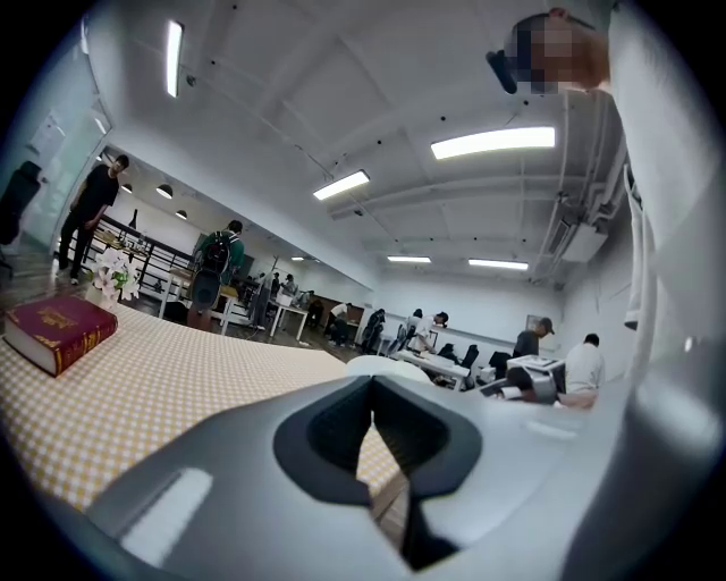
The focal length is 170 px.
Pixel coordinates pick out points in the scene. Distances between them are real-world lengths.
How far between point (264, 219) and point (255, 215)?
20.9 centimetres

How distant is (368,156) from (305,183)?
5.614ft

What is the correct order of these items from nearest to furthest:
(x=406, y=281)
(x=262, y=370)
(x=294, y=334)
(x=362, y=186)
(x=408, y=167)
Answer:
(x=262, y=370)
(x=408, y=167)
(x=362, y=186)
(x=294, y=334)
(x=406, y=281)

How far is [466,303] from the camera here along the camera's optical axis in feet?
13.584

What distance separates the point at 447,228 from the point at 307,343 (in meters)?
4.031

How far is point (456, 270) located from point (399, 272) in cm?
176.6

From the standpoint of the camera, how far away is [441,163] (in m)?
2.092

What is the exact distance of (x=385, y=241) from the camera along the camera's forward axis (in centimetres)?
470.8

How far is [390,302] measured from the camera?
17.503ft

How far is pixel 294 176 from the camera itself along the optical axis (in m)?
3.196

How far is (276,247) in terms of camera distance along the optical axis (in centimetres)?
547.8

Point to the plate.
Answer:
[390,367]

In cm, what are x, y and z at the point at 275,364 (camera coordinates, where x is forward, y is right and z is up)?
(59.8, -36.1, -29.4)

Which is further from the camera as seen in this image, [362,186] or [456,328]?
[456,328]

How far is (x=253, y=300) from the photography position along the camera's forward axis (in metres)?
2.866

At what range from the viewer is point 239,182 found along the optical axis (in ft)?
8.369

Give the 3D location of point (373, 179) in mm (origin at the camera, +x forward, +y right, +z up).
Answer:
(2867, 135, 2072)

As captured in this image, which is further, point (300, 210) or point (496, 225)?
point (300, 210)
